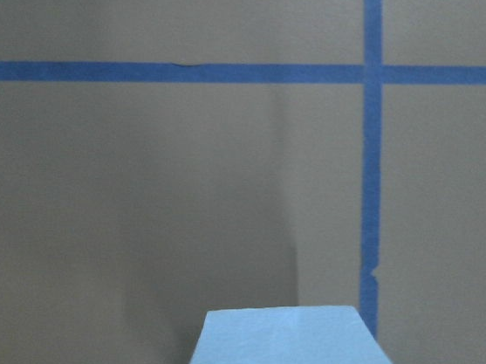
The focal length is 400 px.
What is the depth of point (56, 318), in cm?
20.0
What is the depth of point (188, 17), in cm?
20.3
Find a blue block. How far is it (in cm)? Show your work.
Pixel: (322, 342)
Endpoints: (197, 343), (376, 343)
Size in pixels = 376 - 197 = 179 px
Physical size ≈ 6.2 cm
Depth = focal length × physical size / size in pixels = 400 × 6.2 / 179 = 13.9 cm
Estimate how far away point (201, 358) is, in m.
0.13
